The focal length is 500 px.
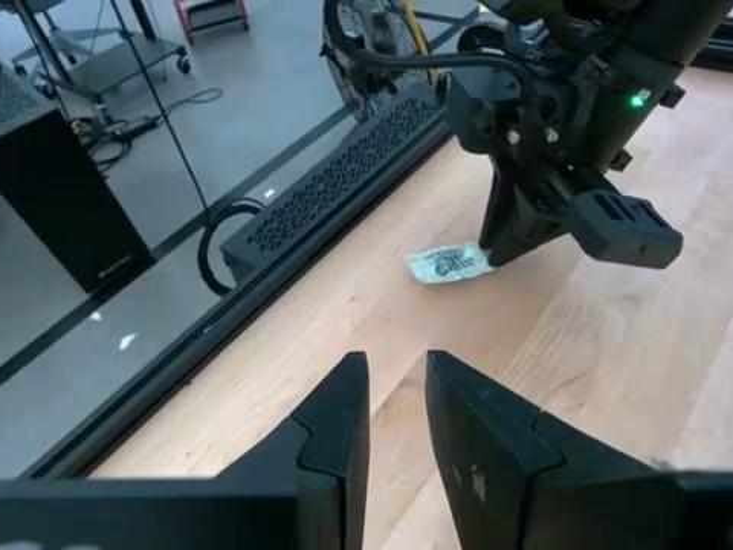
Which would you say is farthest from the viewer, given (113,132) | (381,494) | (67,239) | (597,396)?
(113,132)

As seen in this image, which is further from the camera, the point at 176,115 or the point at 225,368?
the point at 176,115

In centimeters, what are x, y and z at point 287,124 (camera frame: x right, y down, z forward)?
(-34.9, -66.2, 217.1)

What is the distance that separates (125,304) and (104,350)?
167mm

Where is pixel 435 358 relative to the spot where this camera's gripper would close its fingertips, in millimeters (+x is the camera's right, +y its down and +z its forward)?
(9, -3, -6)

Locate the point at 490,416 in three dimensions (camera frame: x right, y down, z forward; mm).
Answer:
(18, 21, 74)

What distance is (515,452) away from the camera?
6.3cm

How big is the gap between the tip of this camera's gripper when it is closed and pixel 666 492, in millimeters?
74

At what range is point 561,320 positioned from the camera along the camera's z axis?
0.321m

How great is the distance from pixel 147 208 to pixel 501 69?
1.878m

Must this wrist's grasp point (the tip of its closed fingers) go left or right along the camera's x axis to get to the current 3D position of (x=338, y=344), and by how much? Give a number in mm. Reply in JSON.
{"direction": "left", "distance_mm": 24}

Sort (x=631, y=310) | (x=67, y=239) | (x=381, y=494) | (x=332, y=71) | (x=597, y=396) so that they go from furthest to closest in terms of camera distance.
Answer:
(x=332, y=71) → (x=67, y=239) → (x=631, y=310) → (x=597, y=396) → (x=381, y=494)

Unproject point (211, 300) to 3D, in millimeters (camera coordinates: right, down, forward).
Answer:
(-463, 75, 1457)

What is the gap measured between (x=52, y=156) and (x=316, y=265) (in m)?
1.220

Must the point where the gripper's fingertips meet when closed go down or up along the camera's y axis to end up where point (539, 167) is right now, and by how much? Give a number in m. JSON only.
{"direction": "up", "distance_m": 0.080}

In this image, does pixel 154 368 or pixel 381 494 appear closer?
pixel 381 494

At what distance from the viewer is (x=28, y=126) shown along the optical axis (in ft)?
3.886

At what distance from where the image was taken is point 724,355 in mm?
293

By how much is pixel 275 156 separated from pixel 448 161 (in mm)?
1682

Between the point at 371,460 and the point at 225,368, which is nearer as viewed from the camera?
the point at 371,460

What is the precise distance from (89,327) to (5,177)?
0.478 m

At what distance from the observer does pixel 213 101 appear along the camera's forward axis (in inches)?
94.36

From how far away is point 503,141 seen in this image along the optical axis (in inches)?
10.50

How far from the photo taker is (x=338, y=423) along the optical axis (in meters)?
0.072

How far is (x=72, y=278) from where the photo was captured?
1.459m

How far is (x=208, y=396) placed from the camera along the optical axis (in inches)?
12.18

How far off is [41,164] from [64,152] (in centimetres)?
6.6
